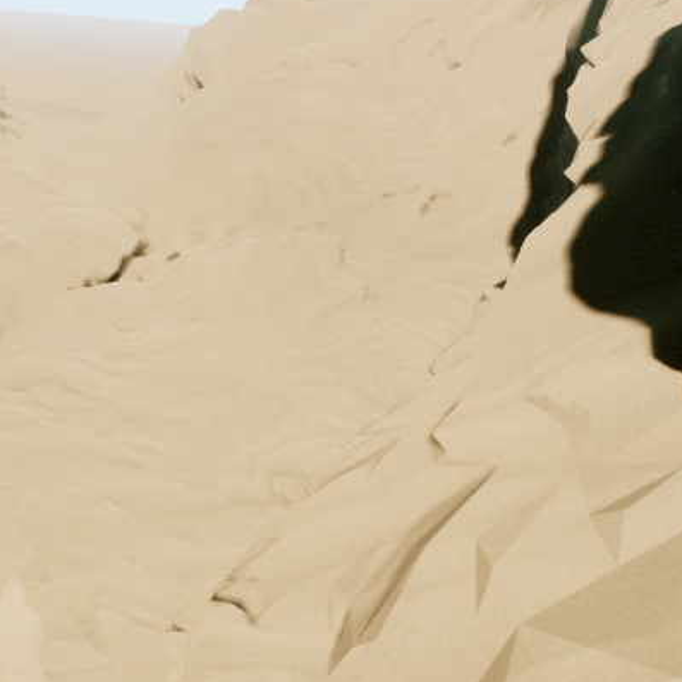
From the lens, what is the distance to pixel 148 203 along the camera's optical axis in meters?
31.4

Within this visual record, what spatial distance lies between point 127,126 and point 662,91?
39121mm

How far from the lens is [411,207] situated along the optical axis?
29.1 m

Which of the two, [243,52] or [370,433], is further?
[243,52]

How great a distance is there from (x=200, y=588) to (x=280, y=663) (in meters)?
14.6

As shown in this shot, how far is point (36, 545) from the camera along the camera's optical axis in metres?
20.2

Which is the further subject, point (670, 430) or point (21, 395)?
point (21, 395)

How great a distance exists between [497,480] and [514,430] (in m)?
0.61

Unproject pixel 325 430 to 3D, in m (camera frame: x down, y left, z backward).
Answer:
(3.00, 0.59, -18.15)

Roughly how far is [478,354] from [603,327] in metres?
1.46

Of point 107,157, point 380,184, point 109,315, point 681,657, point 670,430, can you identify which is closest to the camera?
point 681,657

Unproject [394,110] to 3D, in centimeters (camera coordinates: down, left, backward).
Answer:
(-1234, -269, -3095)

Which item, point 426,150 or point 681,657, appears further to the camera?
point 426,150

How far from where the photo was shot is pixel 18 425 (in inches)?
811

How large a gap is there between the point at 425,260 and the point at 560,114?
30.3ft

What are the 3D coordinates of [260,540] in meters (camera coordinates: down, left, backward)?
(3.21, 1.32, -8.56)

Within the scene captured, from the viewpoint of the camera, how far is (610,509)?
4770 millimetres

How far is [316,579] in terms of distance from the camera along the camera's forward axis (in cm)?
669

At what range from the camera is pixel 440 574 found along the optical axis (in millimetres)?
4881

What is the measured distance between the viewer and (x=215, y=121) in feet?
98.0

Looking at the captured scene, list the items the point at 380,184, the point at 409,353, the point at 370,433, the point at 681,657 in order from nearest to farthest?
the point at 681,657 → the point at 370,433 → the point at 409,353 → the point at 380,184

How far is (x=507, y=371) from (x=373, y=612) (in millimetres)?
3204

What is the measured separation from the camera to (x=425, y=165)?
28601 mm
